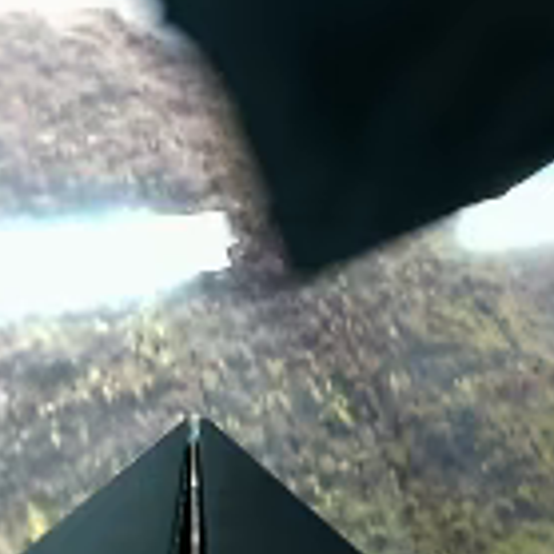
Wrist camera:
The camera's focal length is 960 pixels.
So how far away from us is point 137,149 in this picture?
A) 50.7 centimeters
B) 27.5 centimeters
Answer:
A)
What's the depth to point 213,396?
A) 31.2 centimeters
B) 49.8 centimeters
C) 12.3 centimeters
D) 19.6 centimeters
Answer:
B)
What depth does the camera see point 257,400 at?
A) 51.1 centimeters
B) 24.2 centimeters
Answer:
A)
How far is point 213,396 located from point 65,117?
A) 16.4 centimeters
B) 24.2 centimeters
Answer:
A)
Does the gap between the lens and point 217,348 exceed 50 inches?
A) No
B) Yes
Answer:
A)
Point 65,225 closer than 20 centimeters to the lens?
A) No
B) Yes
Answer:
A)
